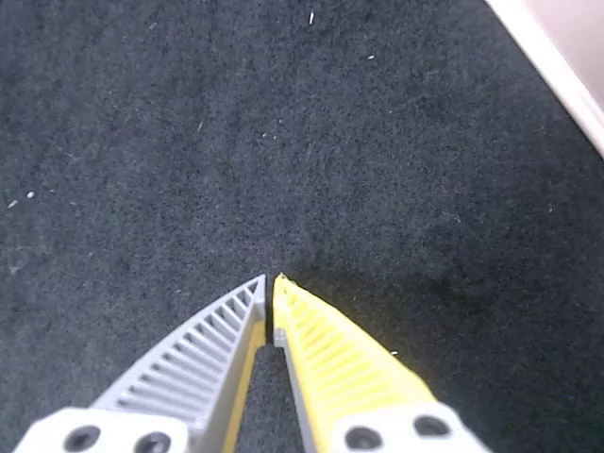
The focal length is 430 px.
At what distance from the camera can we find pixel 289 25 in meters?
0.145

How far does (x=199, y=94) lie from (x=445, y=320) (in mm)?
109

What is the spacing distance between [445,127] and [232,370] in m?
0.099

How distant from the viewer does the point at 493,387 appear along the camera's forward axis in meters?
0.132

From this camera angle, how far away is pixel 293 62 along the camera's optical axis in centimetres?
14.3

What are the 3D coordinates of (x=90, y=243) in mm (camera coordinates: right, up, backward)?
(-67, -8, -143)

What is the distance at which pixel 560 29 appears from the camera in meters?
0.134

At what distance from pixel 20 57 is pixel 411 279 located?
154mm

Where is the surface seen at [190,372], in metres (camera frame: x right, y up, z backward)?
(-0.021, -0.031, -0.089)

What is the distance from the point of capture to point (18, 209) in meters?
0.146

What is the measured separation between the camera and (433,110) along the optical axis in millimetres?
139

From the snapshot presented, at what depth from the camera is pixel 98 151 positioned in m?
0.146

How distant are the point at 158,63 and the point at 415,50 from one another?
0.086 meters

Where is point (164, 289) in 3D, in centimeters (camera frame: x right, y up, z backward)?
(-4.2, -2.2, -14.1)

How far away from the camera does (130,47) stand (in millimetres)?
148

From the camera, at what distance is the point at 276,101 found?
143 millimetres

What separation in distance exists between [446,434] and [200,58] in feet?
0.427

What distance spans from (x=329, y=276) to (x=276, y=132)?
5.0cm
